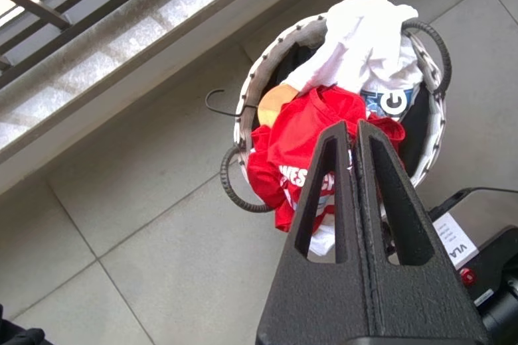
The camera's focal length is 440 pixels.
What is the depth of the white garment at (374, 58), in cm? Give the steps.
Actual size: about 18.3 cm
Edge pixels: (326, 35), (420, 81)
Size in pixels = sqrt((420 - 326)^2 + (81 - 35)^2) = 105 px
Depth = focal length * actual size / size in pixels = 440 * 18.3 / 105 = 76.7 cm
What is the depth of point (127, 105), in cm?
104.9
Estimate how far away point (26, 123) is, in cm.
84.0
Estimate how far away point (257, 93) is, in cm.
79.7
